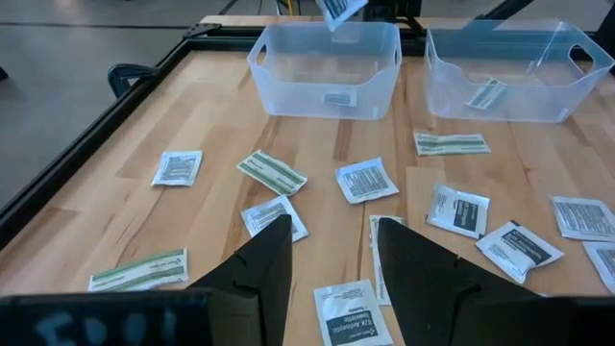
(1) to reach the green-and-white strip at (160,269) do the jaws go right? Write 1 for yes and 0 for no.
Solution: 0
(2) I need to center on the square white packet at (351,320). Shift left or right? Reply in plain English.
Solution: The square white packet at (351,320) lies to the gripper's right.
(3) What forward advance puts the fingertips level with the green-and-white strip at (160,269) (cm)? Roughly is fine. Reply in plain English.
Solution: The forward offset of the green-and-white strip at (160,269) from the gripper's fingertips along the gripper's axis is 14 cm.
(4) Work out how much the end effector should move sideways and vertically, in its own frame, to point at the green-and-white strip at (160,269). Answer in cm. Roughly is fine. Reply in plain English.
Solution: The in-plane displacement from the gripper axis to the green-and-white strip at (160,269) amounts to 15 cm left and 13 cm down.
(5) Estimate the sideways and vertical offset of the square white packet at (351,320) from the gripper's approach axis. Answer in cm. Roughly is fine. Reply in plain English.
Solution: In the tool frame, pointing the fingers straight at the square white packet at (351,320) calls for a shift of 2 cm right and 14 cm down.
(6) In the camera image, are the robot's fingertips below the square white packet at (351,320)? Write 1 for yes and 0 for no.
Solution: 0.
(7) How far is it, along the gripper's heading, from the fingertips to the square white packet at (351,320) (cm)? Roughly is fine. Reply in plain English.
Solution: Along the gripper's pointing direction, the square white packet at (351,320) lies ahead of the fingertips by 10 cm.
